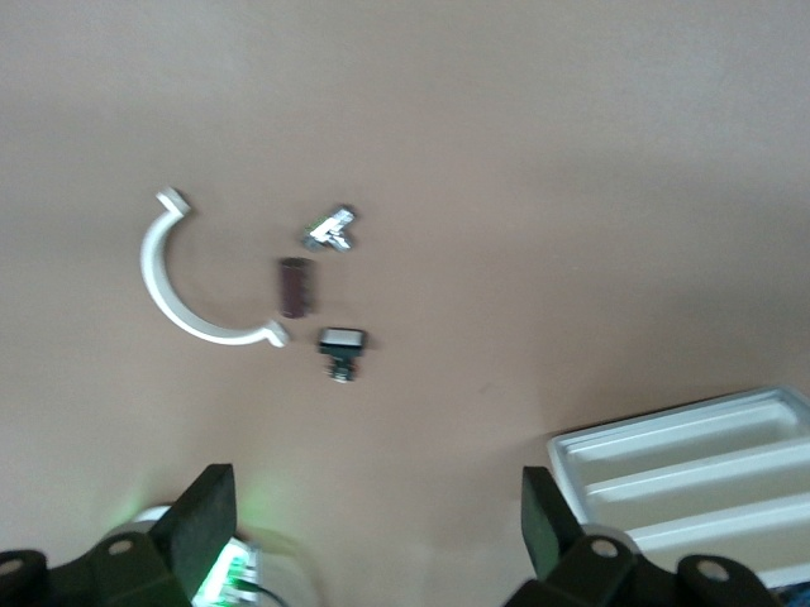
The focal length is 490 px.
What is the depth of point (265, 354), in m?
0.580
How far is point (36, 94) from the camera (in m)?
0.471
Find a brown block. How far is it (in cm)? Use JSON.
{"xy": [295, 287], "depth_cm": 52.2}
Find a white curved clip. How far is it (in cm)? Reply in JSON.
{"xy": [168, 301], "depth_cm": 54.1}
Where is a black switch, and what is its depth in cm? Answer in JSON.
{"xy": [343, 348], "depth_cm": 54.2}
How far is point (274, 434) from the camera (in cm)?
62.7
